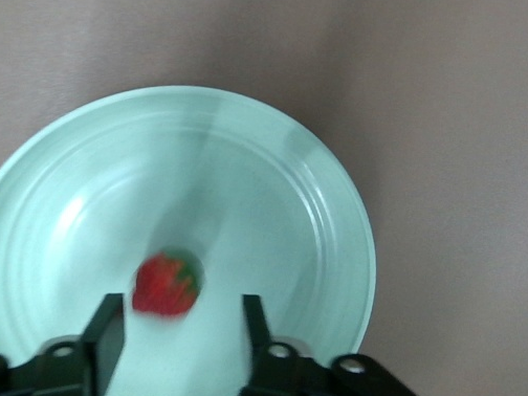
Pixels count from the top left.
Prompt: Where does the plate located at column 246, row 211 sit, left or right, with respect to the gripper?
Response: Right.

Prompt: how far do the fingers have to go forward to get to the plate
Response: 4.7 centimeters.

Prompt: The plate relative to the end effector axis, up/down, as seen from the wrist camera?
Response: Up 3.4 centimeters.

